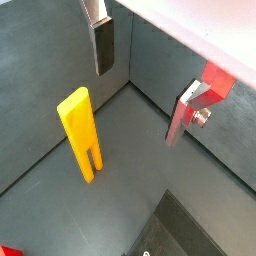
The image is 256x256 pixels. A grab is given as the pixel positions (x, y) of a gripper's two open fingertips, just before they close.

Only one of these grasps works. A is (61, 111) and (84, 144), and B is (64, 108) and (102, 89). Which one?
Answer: A

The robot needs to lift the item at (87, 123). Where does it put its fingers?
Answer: [[54, 121], [105, 120]]

